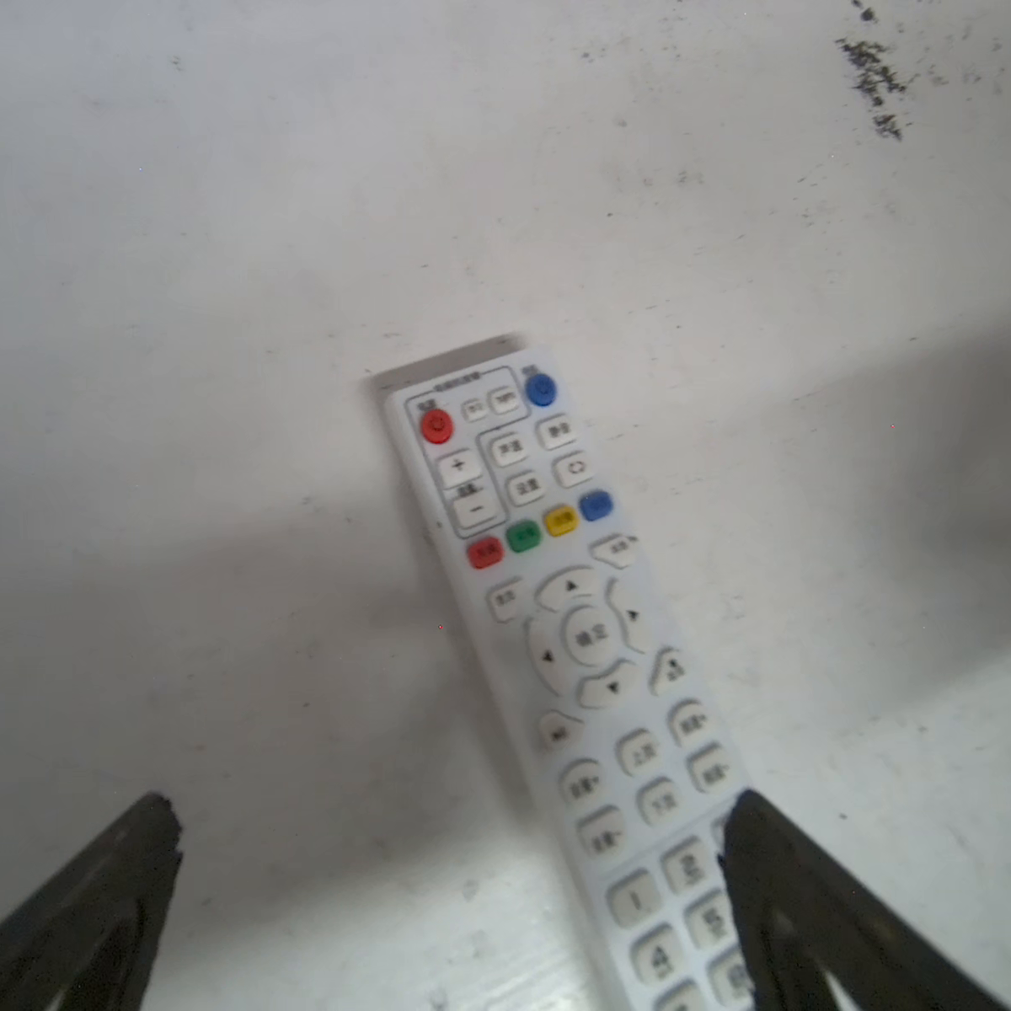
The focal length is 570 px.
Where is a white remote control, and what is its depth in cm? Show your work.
Pixel: (604, 700)
Edge pixels: (505, 724), (687, 653)
Span in the image = √((687 − 505)² + (724 − 653)²) = 195 px
True span ≈ 4.8 cm
Depth = focal length × true span / span in the image = 570 × 4.8 / 195 = 14.0 cm
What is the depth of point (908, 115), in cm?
22.9
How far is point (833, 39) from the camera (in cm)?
23.3
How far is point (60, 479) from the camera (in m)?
0.143
